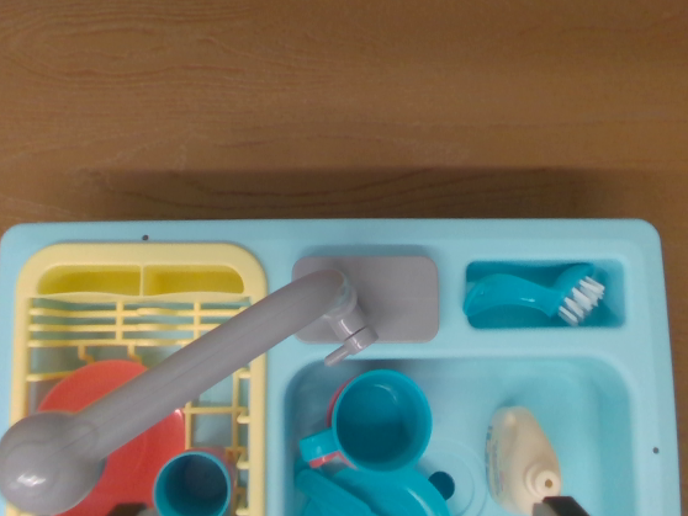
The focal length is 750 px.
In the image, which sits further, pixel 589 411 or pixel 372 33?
pixel 372 33

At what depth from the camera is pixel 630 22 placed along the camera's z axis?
56.2 cm

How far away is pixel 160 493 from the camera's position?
1.361ft

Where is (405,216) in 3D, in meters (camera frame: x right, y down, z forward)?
(0.044, -0.030, 0.544)

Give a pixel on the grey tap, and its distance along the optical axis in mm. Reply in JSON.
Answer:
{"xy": [184, 382], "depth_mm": 250}

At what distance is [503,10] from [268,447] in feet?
1.178

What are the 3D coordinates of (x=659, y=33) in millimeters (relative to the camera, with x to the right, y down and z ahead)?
(233, -166, 561)

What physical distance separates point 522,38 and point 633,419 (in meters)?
0.286

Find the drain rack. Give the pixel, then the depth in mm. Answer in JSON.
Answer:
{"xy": [36, 326], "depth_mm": 434}

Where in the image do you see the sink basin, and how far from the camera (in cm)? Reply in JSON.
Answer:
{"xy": [591, 388], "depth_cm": 48.8}

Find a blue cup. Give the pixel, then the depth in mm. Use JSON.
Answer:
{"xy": [381, 419], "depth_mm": 468}

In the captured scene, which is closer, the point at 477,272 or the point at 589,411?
the point at 477,272

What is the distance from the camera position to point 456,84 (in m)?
0.554

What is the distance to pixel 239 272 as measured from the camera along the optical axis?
1.414ft

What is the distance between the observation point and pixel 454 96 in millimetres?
553

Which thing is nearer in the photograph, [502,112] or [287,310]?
[287,310]

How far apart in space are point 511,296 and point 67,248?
10.24 inches

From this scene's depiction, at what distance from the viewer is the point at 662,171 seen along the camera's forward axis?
55.0cm

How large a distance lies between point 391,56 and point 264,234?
196 mm

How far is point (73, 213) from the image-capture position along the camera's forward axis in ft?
1.782

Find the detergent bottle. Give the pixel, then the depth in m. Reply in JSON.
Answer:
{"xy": [522, 459], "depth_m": 0.412}

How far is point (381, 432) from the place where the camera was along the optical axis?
0.467 meters
